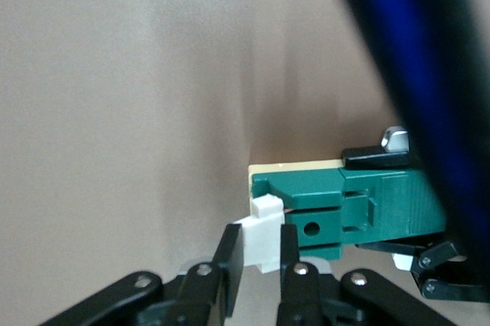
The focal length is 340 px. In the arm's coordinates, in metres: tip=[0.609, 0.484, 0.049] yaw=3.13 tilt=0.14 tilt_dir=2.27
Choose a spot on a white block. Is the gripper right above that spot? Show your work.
White block: at (260, 240)
Spot straight below the gripper: (260, 246)
Error right in the image ≈ 0.000 m
Error up in the image ≈ 0.003 m
Image right, in the arm's axes = (cos(yaw), sin(yaw)) = (cos(3.13), sin(3.13)) = (-1.000, 0.012)
Image up, in the arm's axes = (-sin(yaw), cos(yaw)) = (-0.012, -1.000)
Move = error right · image right + error up · image up = 0.000 · (-1.000, 0.012) + 0.003 · (-0.012, -1.000) = (0.000, -0.003) m
Target = tip + move = (0.609, 0.484) + (0.000, -0.003) = (0.609, 0.481) m
Distance to move = √(0.000² + (-0.003)²) = 0.003 m
Lined up (within 0.02 m)? 0.003 < 0.02, so yes
